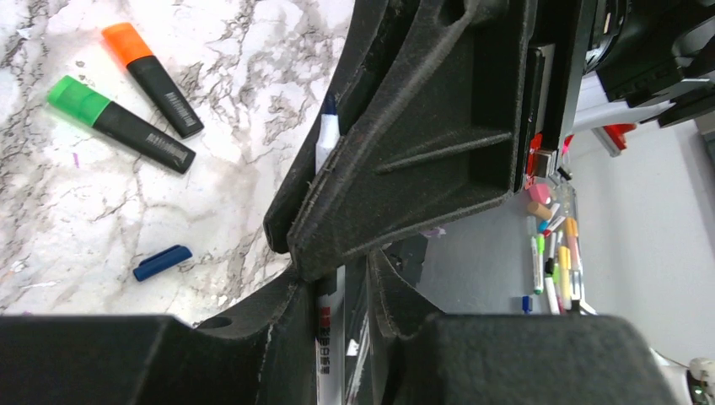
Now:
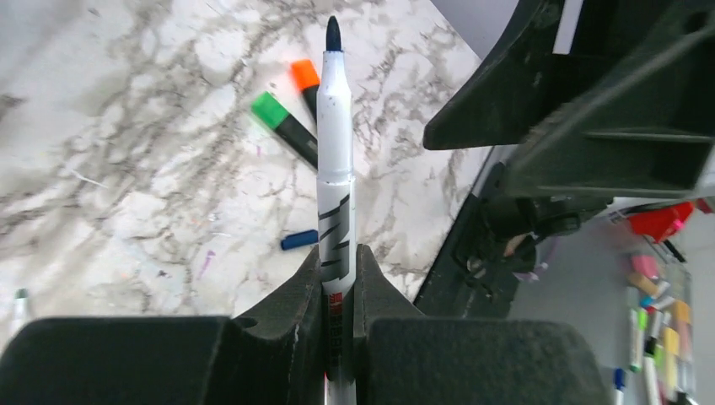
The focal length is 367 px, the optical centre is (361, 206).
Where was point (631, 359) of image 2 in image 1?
[534, 283]
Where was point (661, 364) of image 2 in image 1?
[558, 280]
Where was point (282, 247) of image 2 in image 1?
[137, 278]
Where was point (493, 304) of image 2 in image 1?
[404, 270]
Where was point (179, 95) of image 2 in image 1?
out of view
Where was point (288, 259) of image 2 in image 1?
[149, 290]
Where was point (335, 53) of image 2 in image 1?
moved
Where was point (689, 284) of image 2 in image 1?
[575, 200]
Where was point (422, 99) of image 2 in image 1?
[295, 56]
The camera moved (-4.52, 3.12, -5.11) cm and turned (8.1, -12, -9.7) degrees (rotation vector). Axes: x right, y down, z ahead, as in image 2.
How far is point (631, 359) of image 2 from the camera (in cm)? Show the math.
Same point in image 1: (534, 283)
Lens distortion: small
With the camera's turn undone = (534, 283) rotated by (-8.1, 12, 9.7) degrees = (628, 395)
Shift in y = 395 − 359 = 36 px
Pixels from centre = 395 − 206 = 189 px
Depth = (focal length × move down − pixels from centre × move ahead) / shift = (367 × 3.12 − 189 × (-5.11)) / 36 = (1145.04 − (-965.79)) / 36 = 2110.83 / 36 = 58.6 cm
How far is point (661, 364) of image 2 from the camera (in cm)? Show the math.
Same point in image 1: (558, 280)
Lens distortion: small
With the camera's turn undone = (558, 280) rotated by (-8.1, 12, 9.7) degrees = (661, 399)
Shift in y = 399 − 364 = 35 px
Pixels from centre = 399 − 206 = 193 px
Depth = (focal length × move down − pixels from centre × move ahead) / shift = (367 × 3.12 − 193 × (-5.11)) / 35 = (1145.04 − (-986.23)) / 35 = 2131.27 / 35 = 60.9 cm
